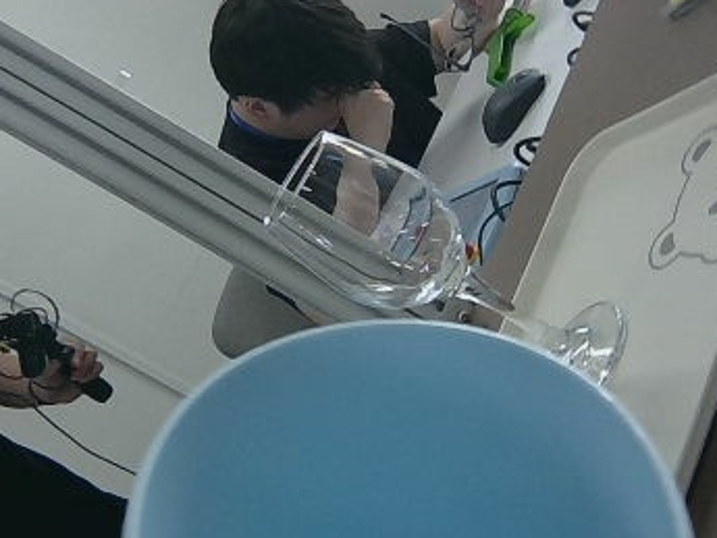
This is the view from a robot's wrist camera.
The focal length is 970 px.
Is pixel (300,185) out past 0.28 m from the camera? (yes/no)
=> Yes.
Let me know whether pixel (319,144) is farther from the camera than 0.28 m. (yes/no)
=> Yes.
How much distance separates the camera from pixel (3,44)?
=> 0.64 m.
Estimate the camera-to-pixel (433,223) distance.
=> 0.50 m.
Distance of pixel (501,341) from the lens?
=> 0.17 m.
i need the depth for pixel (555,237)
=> 0.67 m.
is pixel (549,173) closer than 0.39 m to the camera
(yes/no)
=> No.
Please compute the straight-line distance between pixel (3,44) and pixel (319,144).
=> 0.27 m.
